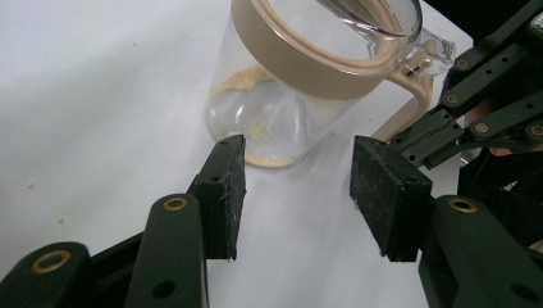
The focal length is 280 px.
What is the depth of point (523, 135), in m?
0.14
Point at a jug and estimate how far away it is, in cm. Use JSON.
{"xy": [311, 51], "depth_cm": 10.1}
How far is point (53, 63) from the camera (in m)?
0.16
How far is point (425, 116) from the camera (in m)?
0.15
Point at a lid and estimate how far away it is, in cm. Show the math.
Position in the image: (331, 44)
Edges: (247, 50), (409, 50)
Size in the image = 409 - 247 = 162 px
True size ≈ 6.6 cm
Depth = focal length × true size / size in the image = 280 × 6.6 / 162 = 11.4 cm
